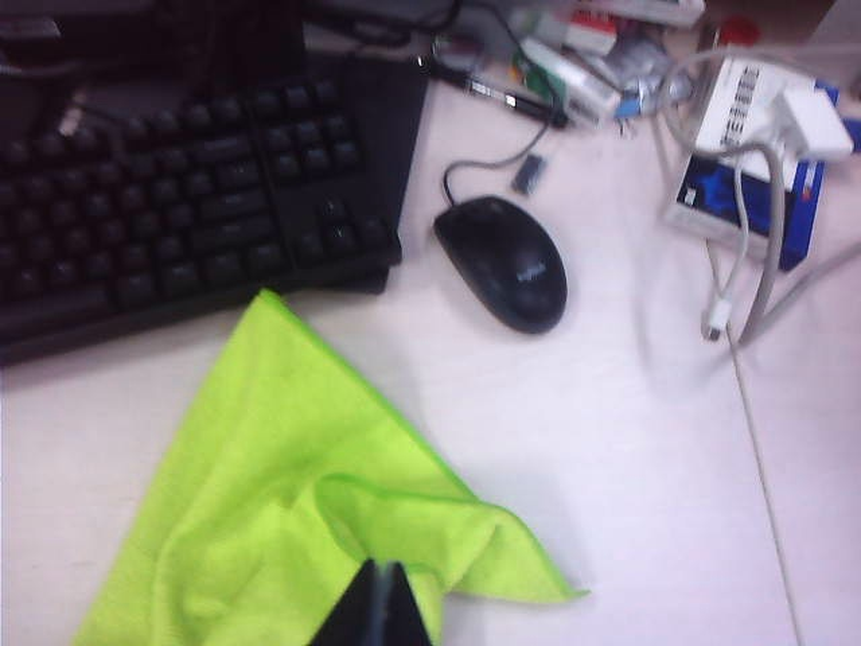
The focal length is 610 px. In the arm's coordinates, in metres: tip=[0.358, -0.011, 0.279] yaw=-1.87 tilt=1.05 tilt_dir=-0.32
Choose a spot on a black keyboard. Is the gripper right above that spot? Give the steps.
Black keyboard: at (175, 190)
Going straight down, the gripper lands: below the picture
Error right in the picture ≈ -0.146 m
Error up in the picture ≈ 0.238 m
Picture right, in the arm's axes = (cos(yaw), sin(yaw)) = (cos(-1.87), sin(-1.87)) = (-0.295, -0.956)
Picture up, in the arm's axes = (-sin(yaw), cos(yaw)) = (0.956, -0.295)
Move = error right × picture right + error up × picture up = -0.146 × (-0.295, -0.956) + 0.238 × (0.956, -0.295) = (0.271, 0.069) m
Goal = tip + move = (0.358, -0.011) + (0.271, 0.069) = (0.629, 0.058) m
Distance to move = √(0.271² + 0.069²) = 0.280 m
Lined up (within 0.02 m)? 0.280 ≥ 0.02, so no
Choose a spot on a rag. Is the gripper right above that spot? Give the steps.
Rag: at (311, 497)
Going straight down, the gripper lands: below the picture
Error right in the picture ≈ -0.045 m
Error up in the picture ≈ 0.066 m
Picture right, in the arm's axes = (cos(yaw), sin(yaw)) = (cos(-1.87), sin(-1.87)) = (-0.295, -0.956)
Picture up, in the arm's axes = (-sin(yaw), cos(yaw)) = (0.956, -0.295)
Move = error right × picture right + error up × picture up = -0.045 × (-0.295, -0.956) + 0.066 × (0.956, -0.295) = (0.076, 0.024) m
Goal = tip + move = (0.358, -0.011) + (0.076, 0.024) = (0.434, 0.013) m
Distance to move = √(0.076² + 0.024²) = 0.080 m
Lined up (within 0.02 m)? 0.080 ≥ 0.02, so no
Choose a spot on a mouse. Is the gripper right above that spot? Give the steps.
Mouse: at (502, 261)
Going straight down, the gripper lands: below the picture
Error right in the picture ≈ 0.055 m
Error up in the picture ≈ 0.217 m
Picture right, in the arm's axes = (cos(yaw), sin(yaw)) = (cos(-1.87), sin(-1.87)) = (-0.295, -0.956)
Picture up, in the arm's axes = (-sin(yaw), cos(yaw)) = (0.956, -0.295)
Move = error right × picture right + error up × picture up = 0.055 × (-0.295, -0.956) + 0.217 × (0.956, -0.295) = (0.191, -0.117) m
Goal = tip + move = (0.358, -0.011) + (0.191, -0.117) = (0.549, -0.128) m
Distance to move = √(0.191² + (-0.117)²) = 0.224 m
Lined up (within 0.02 m)? 0.224 ≥ 0.02, so no
